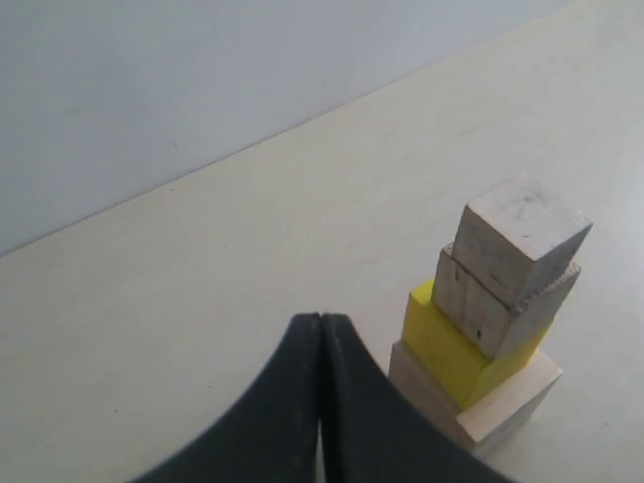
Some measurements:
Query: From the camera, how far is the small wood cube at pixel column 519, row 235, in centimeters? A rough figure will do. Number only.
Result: 22
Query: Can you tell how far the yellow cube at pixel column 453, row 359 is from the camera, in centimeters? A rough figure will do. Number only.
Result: 29
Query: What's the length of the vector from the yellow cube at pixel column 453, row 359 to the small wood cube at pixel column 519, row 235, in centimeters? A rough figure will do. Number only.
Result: 11
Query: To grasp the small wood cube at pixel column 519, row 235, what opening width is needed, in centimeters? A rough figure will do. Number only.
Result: 5
